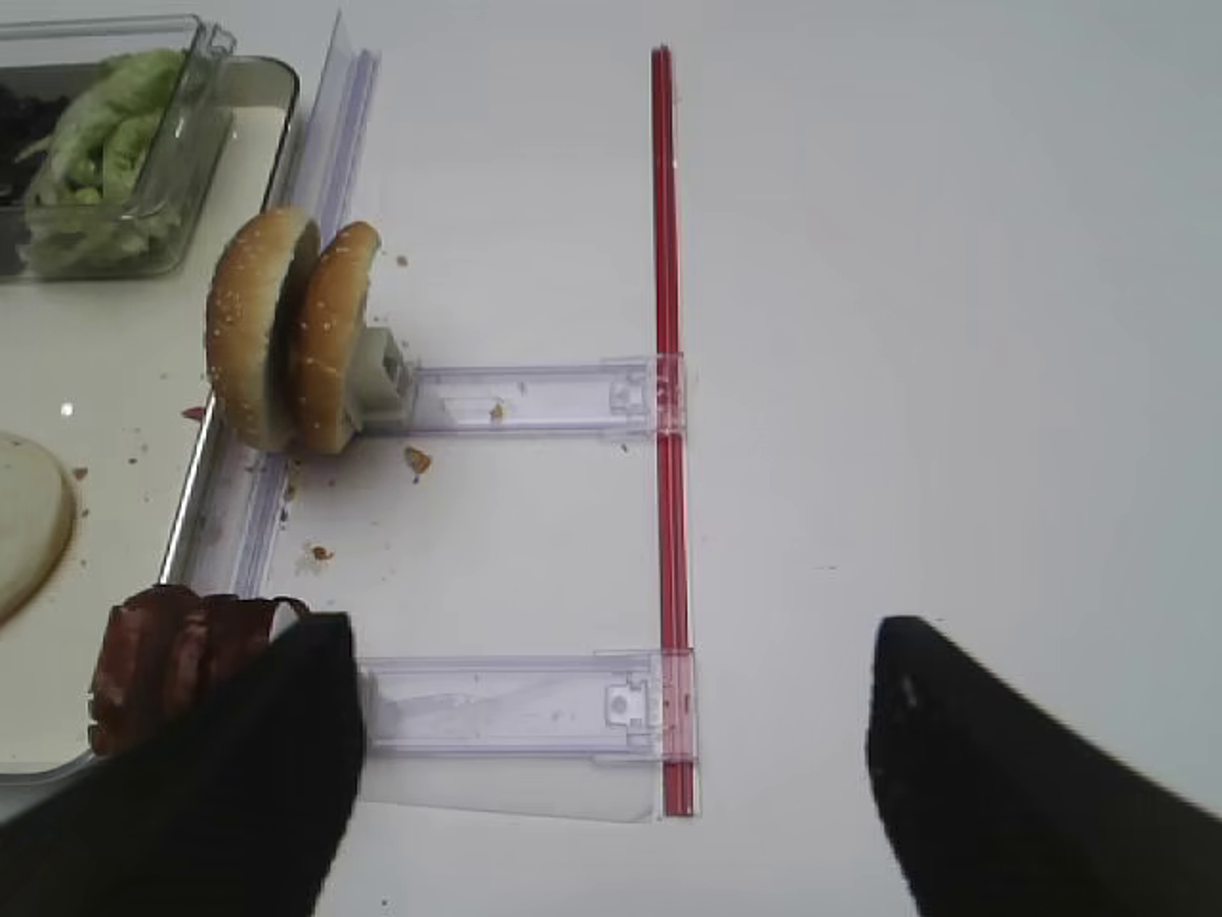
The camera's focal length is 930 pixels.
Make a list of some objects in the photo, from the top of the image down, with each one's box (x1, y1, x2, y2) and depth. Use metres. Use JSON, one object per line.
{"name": "clear plastic container", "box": [0, 15, 235, 281], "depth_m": 0.451}
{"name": "red plastic strip", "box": [651, 46, 695, 818], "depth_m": 0.318}
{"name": "green lettuce", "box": [21, 50, 185, 273], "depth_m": 0.449}
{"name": "beige tray", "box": [0, 59, 298, 785], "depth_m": 0.414}
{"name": "round white bread", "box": [204, 206, 321, 451], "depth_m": 0.316}
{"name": "round white bread", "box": [290, 222, 380, 455], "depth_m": 0.321}
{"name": "round white bread", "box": [0, 434, 74, 621], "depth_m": 0.368}

